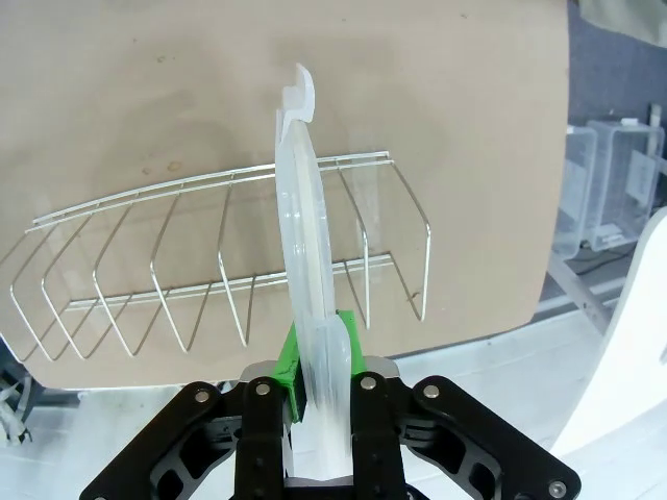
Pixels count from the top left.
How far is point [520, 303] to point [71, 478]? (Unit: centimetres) 171.4 cm
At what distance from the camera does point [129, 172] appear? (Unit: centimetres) 24.4 cm
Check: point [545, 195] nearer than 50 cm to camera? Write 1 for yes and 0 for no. 1
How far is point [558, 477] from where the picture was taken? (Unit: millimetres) 66 mm
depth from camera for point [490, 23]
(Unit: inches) 8.5 in
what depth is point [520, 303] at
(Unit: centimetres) 35.9 cm
